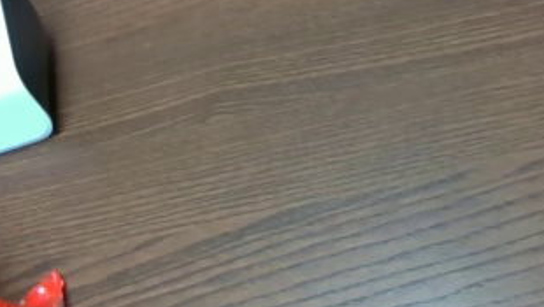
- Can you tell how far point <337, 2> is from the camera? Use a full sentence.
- Along the camera's viewing axis, point <337, 2> is 43.2 cm out.
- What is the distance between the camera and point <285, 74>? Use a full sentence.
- From where the picture was taken, point <285, 74> is about 41.0 cm away.
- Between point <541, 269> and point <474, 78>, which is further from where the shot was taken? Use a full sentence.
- Between point <474, 78> and point <541, 269>, the object deeper in the scene is point <474, 78>.
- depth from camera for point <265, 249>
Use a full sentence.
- The z-distance from the camera to point <265, 249> is 34.5 cm.
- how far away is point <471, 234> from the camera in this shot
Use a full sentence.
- Point <471, 234> lies at roughly 31.8 cm from the camera.
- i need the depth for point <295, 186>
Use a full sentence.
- Looking through the camera, point <295, 186> is about 36.2 cm away.
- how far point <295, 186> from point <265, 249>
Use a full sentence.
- Taking depth into account, point <295, 186> and point <265, 249> are 4.5 cm apart.
